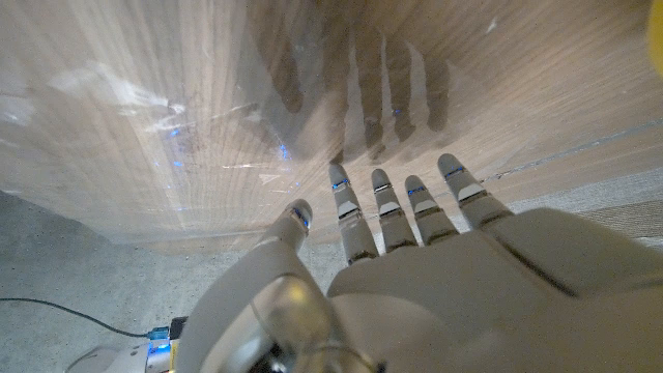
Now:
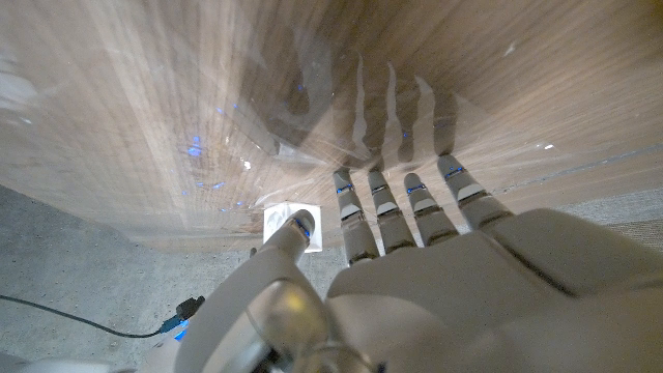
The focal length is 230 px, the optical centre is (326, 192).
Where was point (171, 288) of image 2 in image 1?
[172, 290]
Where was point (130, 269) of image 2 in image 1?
[130, 272]
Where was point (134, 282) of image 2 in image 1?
[135, 284]
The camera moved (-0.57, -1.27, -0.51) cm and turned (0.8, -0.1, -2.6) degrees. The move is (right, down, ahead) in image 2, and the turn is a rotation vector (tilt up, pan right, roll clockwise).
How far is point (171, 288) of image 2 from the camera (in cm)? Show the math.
Same point in image 1: (172, 290)
Lens distortion: small, but non-square pixels can throw off triangulation
Depth by eye ≈ 83.2 cm
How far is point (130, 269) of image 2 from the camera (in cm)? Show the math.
Same point in image 1: (130, 272)
Lens distortion: small, but non-square pixels can throw off triangulation
Depth by eye ≈ 80.7 cm
